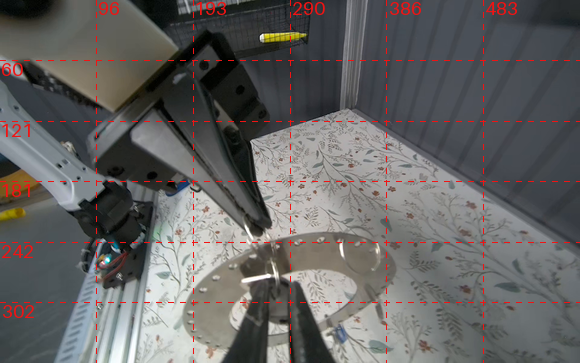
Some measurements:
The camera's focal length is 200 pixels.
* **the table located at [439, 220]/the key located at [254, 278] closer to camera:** the key
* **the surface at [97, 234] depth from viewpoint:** 388 mm
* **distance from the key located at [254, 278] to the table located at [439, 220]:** 455 mm
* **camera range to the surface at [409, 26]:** 518 mm
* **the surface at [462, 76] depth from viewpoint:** 442 mm
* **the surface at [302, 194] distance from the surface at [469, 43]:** 452 mm
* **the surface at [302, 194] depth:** 506 mm
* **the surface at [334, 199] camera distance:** 481 mm
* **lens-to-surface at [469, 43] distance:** 413 mm
